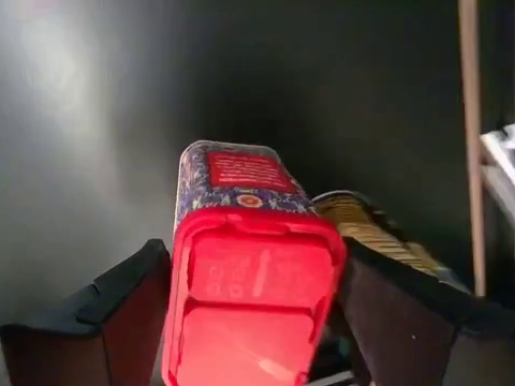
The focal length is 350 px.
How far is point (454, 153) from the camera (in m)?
0.180
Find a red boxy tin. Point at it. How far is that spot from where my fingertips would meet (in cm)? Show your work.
Where the fingertips would meet: pixel (251, 257), depth: about 11.0 cm
Red boxy tin: pixel (260, 252), depth: about 8.2 cm
Ahead = object depth - fingertip depth = 8.2 - 11.0 = -2.8 cm
Right of the fingertips: about 0.0 cm
Down from the fingertips: about -0.6 cm
Total distance = sqrt(ahead^2 + right^2 + down^2) = sqrt((-2.8)^2 + 0.0^2 + (-0.6)^2) = 2.9 cm
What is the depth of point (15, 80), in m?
0.146
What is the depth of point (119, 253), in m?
0.187
